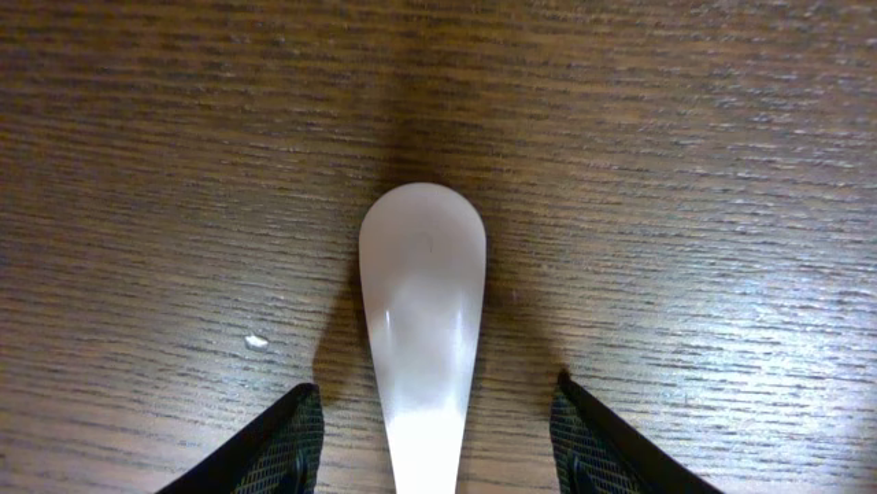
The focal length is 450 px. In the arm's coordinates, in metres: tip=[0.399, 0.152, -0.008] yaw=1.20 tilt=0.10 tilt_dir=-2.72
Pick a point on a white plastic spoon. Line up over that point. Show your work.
White plastic spoon: pixel (422, 316)
Going straight down, the gripper lands at: (436, 405)
Offset right in the picture ≈ -0.003 m
Offset up in the picture ≈ 0.026 m
Picture right, in the arm's axes = (cos(yaw), sin(yaw)) = (cos(1.20), sin(1.20)) = (0.362, 0.932)
Picture up, in the arm's axes = (-sin(yaw), cos(yaw)) = (-0.932, 0.362)
Move = offset right · picture right + offset up · picture up = -0.003 · (0.362, 0.932) + 0.026 · (-0.932, 0.362) = (-0.025, 0.007) m
Target = tip + move = (0.399, 0.152) + (-0.025, 0.007) = (0.374, 0.159) m
Distance to move = √((-0.025)² + 0.007²) = 0.026 m
Lined up already (within 0.02 m)? 0.026 ≥ 0.02, so no
